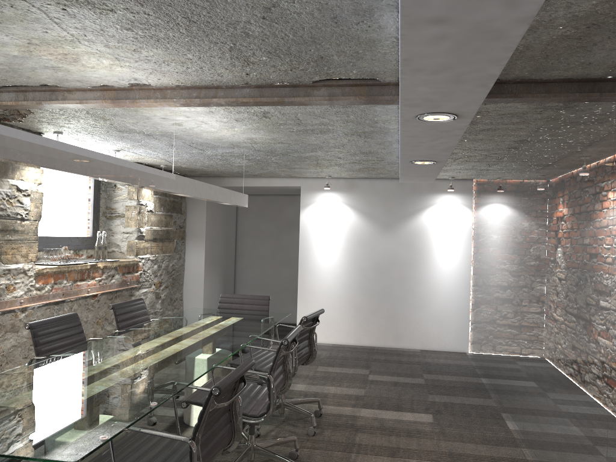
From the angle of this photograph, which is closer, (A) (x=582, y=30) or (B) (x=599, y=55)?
(A) (x=582, y=30)

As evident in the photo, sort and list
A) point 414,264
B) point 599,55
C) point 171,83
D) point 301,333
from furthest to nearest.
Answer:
point 414,264 > point 301,333 > point 171,83 > point 599,55

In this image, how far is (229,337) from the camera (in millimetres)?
3496

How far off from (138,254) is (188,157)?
134 cm

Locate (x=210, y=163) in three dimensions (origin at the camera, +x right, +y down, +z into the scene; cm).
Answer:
(-107, -74, 588)

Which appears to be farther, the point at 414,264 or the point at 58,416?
the point at 414,264

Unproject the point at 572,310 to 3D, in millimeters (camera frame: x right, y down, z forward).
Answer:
(1351, 404, 2727)

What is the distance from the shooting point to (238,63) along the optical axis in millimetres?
2369

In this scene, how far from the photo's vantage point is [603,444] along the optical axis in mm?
2271

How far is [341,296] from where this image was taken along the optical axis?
6883 mm

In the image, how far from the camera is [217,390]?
194cm

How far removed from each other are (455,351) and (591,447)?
14.1ft

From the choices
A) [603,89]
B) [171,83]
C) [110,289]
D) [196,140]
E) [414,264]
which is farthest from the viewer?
[414,264]

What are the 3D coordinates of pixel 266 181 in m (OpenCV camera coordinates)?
(-0.55, -0.66, 7.07)

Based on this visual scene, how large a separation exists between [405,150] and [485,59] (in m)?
1.91

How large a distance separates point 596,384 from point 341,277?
4595 millimetres

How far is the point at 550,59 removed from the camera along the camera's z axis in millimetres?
2204

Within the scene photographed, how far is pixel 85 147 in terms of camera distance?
4.98 m

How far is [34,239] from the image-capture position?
4254 millimetres

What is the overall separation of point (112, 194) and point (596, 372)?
5092 mm

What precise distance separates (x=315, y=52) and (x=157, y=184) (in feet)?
4.17

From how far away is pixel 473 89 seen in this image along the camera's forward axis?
7.18 feet

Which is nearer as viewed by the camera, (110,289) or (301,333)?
(301,333)
